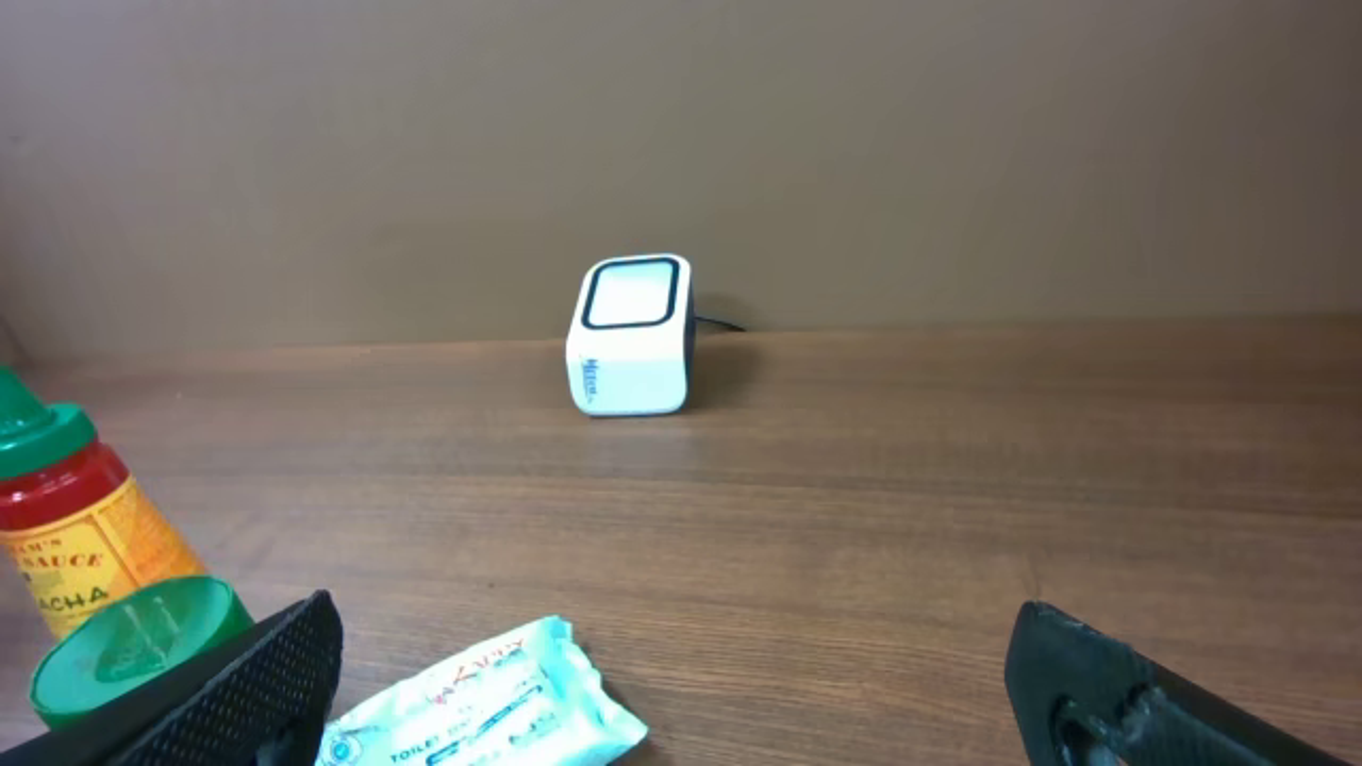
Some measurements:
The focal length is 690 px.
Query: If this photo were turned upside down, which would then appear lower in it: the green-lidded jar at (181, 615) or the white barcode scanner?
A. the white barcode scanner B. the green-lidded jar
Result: A
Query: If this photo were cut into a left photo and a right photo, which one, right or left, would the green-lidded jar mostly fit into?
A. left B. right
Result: A
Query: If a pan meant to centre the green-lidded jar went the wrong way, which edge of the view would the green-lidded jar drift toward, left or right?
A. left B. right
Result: A
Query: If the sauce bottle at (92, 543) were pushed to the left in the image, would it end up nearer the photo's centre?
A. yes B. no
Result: B
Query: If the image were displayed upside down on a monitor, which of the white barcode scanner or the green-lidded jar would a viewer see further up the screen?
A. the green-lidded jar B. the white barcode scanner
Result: A
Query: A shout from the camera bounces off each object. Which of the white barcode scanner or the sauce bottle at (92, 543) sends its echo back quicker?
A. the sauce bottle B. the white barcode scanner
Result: A
